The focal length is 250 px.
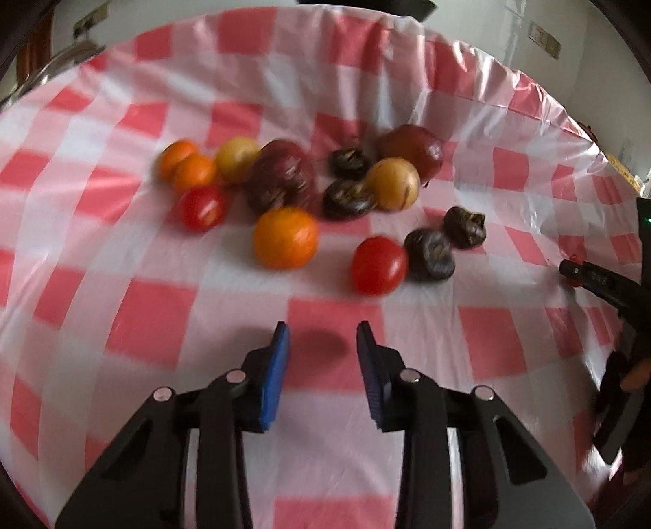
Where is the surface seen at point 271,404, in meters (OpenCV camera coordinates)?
(-0.018, 0.047, 0.076)

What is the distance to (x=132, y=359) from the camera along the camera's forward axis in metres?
0.106

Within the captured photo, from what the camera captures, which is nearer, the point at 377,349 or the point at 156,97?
the point at 377,349

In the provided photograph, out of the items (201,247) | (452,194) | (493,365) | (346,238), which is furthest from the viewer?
(452,194)

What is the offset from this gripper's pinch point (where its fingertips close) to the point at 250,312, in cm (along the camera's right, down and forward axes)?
(-4.2, -0.9, 0.9)

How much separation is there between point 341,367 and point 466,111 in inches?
10.72

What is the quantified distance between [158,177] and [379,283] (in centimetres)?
23.4

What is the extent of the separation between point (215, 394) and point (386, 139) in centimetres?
24.4

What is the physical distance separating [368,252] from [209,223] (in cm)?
11.0

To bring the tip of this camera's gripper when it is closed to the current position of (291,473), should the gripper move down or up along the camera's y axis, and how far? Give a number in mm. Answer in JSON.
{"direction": "down", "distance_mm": 61}

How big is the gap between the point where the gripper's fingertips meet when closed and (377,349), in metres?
0.042

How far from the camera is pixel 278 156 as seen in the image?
15.6cm

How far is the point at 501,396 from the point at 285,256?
6.58 inches

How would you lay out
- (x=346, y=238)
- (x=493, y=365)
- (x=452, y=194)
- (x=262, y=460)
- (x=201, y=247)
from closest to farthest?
(x=262, y=460) → (x=493, y=365) → (x=201, y=247) → (x=346, y=238) → (x=452, y=194)

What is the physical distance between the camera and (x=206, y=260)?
0.158 m

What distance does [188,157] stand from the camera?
0.174 metres

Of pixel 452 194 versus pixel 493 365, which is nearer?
pixel 493 365

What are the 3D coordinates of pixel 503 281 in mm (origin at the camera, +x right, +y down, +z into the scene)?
(158, 13, 180)

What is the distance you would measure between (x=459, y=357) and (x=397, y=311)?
0.051 m

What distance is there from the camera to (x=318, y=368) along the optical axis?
12.3 centimetres

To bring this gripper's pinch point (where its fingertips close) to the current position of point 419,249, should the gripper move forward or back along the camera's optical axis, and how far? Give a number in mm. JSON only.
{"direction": "forward", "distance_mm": 21}

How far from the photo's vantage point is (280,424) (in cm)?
10.2

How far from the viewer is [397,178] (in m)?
0.187

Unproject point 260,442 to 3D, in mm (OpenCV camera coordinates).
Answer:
(-30, 83, 94)

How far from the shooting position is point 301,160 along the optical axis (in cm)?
16.2

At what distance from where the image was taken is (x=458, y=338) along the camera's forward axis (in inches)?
5.57

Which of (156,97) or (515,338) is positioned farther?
(156,97)
